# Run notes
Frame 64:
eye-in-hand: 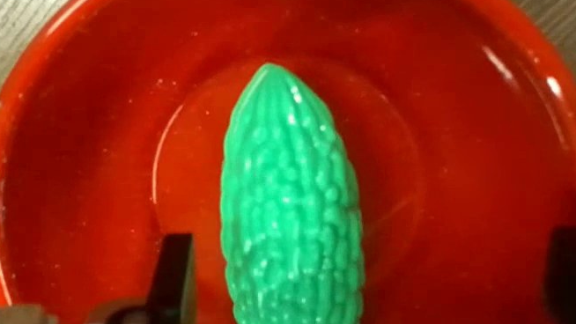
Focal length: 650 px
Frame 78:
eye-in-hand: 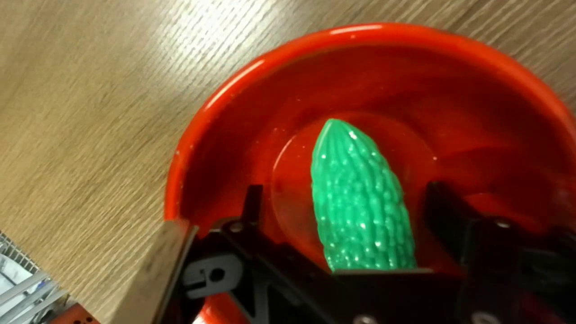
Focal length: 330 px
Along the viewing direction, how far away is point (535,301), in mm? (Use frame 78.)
Maybe 109 mm.

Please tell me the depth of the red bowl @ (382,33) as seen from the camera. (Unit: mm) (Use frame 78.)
It's about 102 mm away.

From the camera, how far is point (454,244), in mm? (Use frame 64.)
Approximately 192 mm.

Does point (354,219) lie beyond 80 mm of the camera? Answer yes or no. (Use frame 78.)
yes

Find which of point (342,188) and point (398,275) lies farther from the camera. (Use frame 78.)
Point (342,188), by depth.

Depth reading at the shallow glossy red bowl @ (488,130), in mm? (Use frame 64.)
Its depth is about 176 mm.

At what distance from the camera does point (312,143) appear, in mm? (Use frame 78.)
The depth is 163 mm.

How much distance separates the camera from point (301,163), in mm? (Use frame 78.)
The camera is 166 mm from point (301,163).

